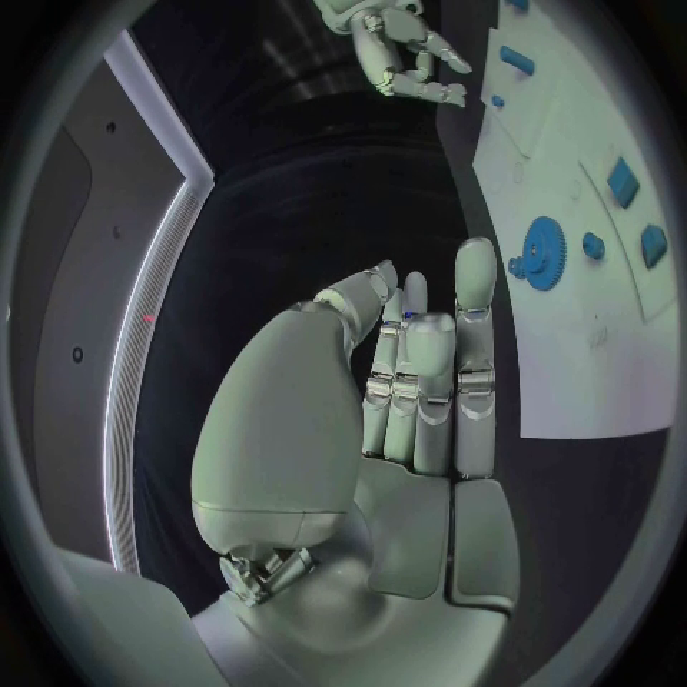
Tell me how far into the scene point (188, 321) sits, measured from the camera. Measure in inches.
Answer:
30.1 inches
So which is further, point (355, 208) or point (279, 158)?
Answer:
Point (279, 158)
Compute the depth of point (367, 249) in camera coordinates. Measure in inches.
Answer:
24.7 inches
